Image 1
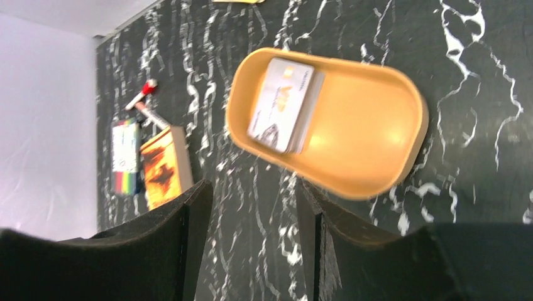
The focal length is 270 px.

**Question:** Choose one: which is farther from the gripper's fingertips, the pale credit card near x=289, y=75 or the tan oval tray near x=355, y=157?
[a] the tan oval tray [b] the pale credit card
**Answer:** [b] the pale credit card

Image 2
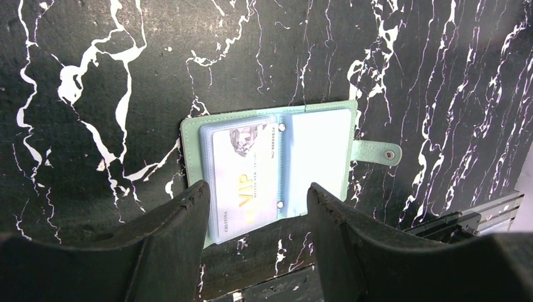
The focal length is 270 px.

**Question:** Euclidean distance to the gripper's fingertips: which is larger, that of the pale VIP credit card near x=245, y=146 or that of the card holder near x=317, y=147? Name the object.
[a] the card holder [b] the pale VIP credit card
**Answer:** [a] the card holder

